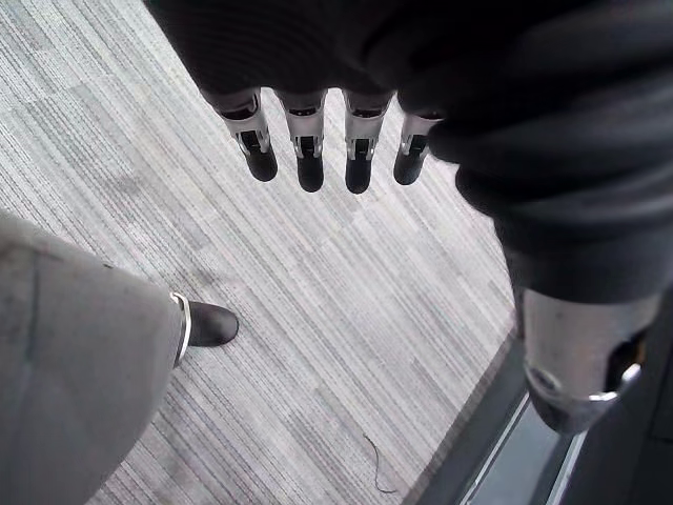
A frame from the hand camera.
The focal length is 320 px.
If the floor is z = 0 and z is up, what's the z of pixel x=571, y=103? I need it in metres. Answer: Approx. 0.556 metres
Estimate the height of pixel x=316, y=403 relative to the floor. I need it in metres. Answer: Approx. 0.000 metres
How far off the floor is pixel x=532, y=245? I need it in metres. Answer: Approx. 0.537 metres
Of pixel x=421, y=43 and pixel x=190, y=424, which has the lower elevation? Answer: Pixel x=190, y=424
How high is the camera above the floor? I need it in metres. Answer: Approx. 0.580 metres
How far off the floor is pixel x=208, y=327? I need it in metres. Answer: Approx. 0.061 metres
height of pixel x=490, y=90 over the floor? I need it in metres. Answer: Approx. 0.549 metres
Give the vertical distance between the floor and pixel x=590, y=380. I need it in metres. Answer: Approx. 0.528 metres
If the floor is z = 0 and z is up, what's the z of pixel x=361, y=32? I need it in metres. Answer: Approx. 0.537 metres
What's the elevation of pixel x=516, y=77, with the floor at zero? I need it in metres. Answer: Approx. 0.553 metres
